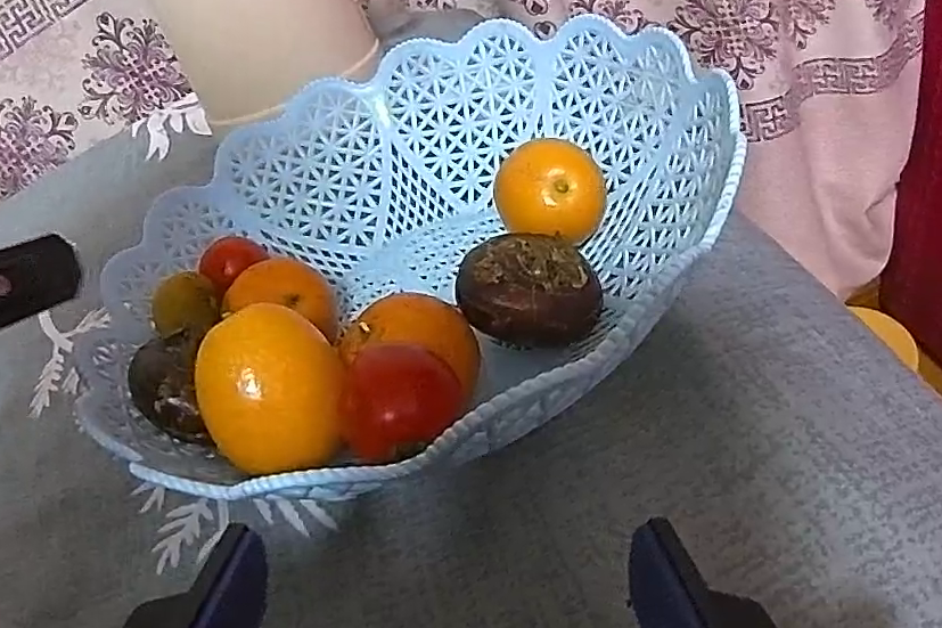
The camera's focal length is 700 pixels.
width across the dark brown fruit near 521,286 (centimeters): 4
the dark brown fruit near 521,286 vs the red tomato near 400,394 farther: dark brown fruit
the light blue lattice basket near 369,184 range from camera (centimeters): 29
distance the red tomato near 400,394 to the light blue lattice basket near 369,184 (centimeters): 16
